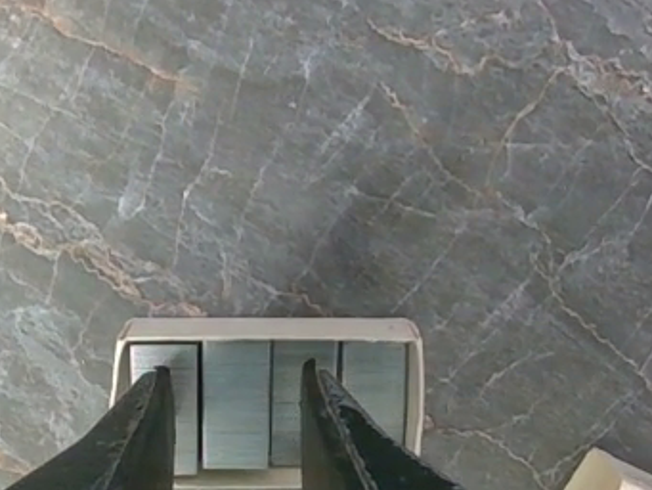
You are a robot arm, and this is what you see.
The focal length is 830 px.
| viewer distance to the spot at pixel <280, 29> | 153 mm |
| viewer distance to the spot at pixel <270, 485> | 162 mm |
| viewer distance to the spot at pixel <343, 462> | 98 mm |
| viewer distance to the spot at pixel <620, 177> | 164 mm |
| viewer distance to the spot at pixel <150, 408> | 116 mm |
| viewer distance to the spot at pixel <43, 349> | 159 mm |
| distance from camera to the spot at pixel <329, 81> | 155 mm |
